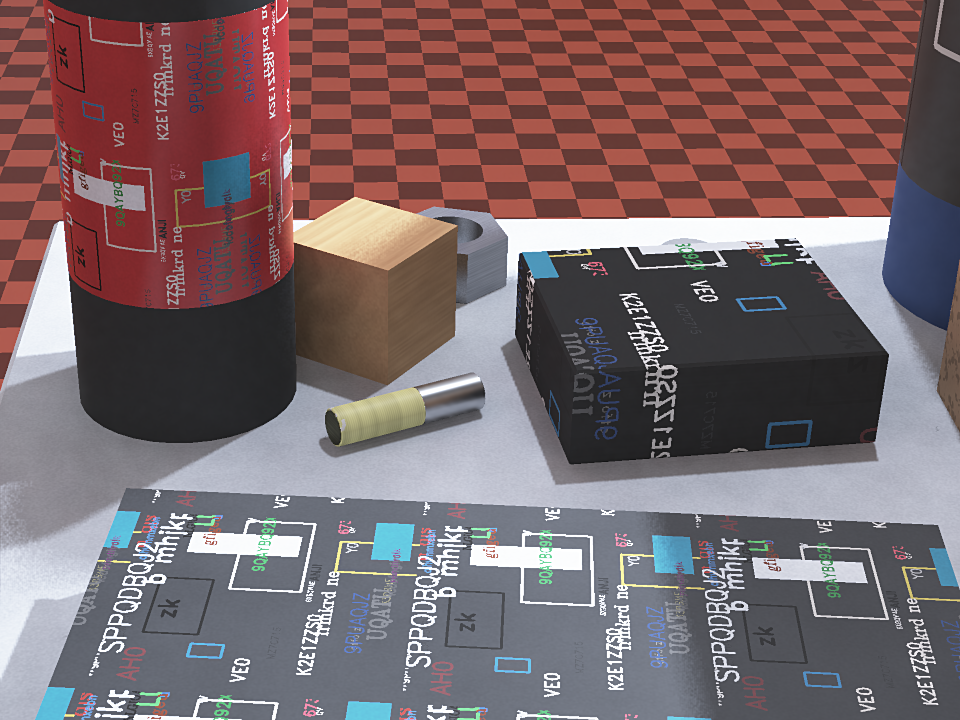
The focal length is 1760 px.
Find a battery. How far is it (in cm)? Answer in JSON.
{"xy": [404, 409], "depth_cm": 47.0}
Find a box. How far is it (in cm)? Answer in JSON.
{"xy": [695, 350], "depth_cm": 46.1}
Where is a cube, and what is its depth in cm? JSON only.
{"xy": [374, 288], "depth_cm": 48.5}
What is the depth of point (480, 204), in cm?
210.5
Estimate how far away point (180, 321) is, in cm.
45.0
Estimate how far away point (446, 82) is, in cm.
247.4
